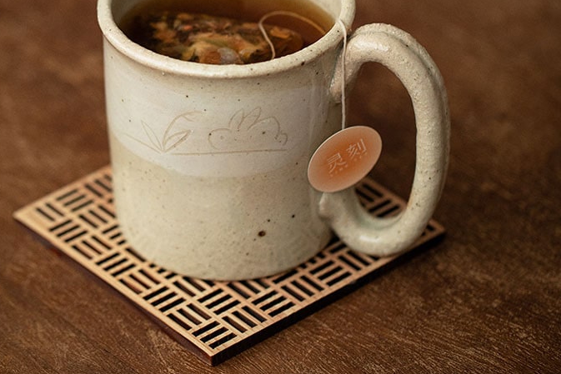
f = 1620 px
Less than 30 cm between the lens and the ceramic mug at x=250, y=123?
No
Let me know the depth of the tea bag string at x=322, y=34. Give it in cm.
55 cm or so.
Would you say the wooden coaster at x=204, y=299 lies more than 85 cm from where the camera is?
No
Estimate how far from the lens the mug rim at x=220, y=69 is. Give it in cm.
Its depth is about 50 cm.
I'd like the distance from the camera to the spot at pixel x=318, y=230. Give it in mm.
That's 558 mm.
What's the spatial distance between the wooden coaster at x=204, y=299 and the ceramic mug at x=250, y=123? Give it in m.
Best guess: 0.07 m.
